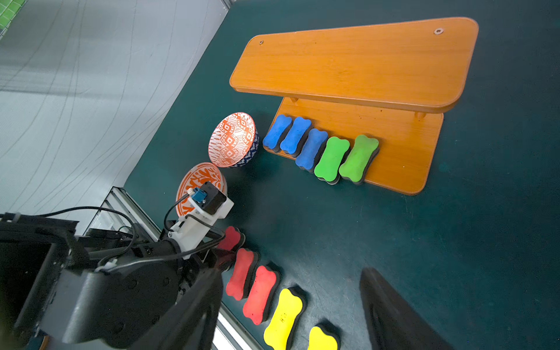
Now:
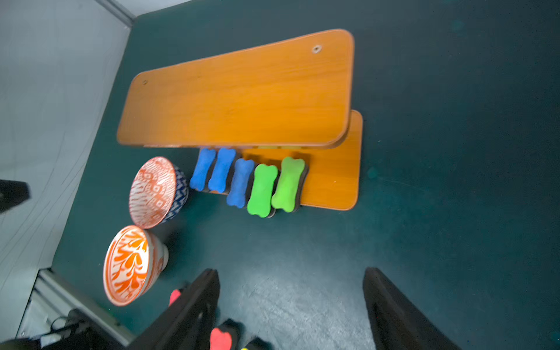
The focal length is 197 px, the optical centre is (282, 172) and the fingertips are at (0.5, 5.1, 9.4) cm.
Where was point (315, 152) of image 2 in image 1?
[389, 136]
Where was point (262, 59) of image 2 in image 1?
[381, 34]
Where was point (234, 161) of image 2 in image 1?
[308, 130]
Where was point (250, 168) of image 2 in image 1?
[323, 138]
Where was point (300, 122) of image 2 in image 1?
[412, 87]
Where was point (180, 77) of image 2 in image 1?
[297, 42]
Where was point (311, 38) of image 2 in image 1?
[434, 22]
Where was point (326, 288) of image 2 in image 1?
[372, 260]
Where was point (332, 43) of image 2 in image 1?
[456, 28]
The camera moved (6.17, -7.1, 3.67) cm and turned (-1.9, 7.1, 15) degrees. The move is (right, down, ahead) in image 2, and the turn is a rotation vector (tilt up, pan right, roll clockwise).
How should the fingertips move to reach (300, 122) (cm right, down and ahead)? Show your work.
In image 1: (412, 87)
Lens distortion: small
With the camera's turn undone = (412, 87) rotated by (1.9, -7.1, -15) degrees = (356, 58)
Disparity in y = 58 − 122 = -64 px
Pixels from centre = 58 − 172 = -114 px
Depth = (focal length × move down − pixels from centre × move ahead) / disparity = (197 × (-7.1) − (-114) × 3.67) / (-64) = (-1398.7 − (-418.38)) / (-64) = -980.32 / (-64) = 15.3 cm
Right of the camera ≈ 1.4 cm
Down from the camera ≈ -3.6 cm
From the fingertips = (right, down, depth) − fingertips = (1.4, -3.6, 15.3) − (0.5, 5.1, 9.4) = (0.9, -8.7, 5.9) cm
Between the fingers? no
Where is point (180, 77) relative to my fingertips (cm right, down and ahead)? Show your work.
In image 1: (297, 42)
Lens distortion: small
With the camera's turn undone = (297, 42) rotated by (1.9, -7.1, -15) degrees = (237, 35)
Disparity in x = 237 − 180 = 57 px
Pixels from centre = 237 − 282 = -45 px
Depth = (focal length × move right − pixels from centre × move ahead) / disparity = (197 × 6.17 − (-45) × 3.67) / 57 = (1215.49 − (-165.15)) / 57 = 1380.64 / 57 = 24.2 cm
Right of the camera ≈ -12.6 cm
Down from the camera ≈ -10.9 cm
From the fingertips = (right, down, depth) − fingertips = (-12.6, -10.9, 24.2) − (0.5, 5.1, 9.4) = (-13.1, -16.0, 14.8) cm
Between the fingers? no
